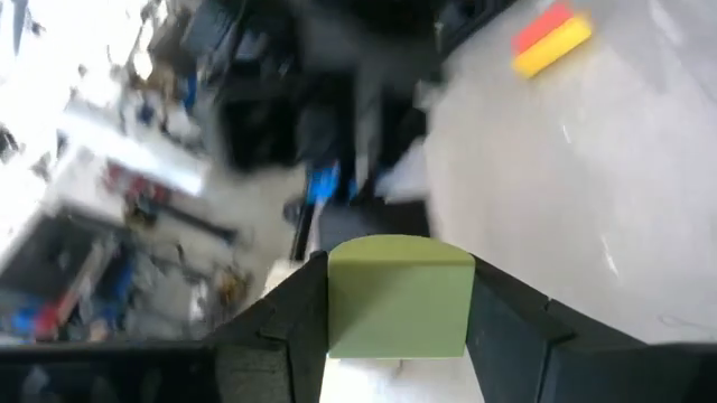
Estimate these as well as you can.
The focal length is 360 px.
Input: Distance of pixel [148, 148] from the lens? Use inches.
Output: 181.0 in
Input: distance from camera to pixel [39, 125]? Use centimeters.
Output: 396.3 cm
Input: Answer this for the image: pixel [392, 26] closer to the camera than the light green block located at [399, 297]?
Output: no
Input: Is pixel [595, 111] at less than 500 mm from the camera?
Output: yes
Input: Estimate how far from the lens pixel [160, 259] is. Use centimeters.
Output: 351.8 cm
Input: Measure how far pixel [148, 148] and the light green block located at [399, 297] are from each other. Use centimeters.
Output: 531.7 cm
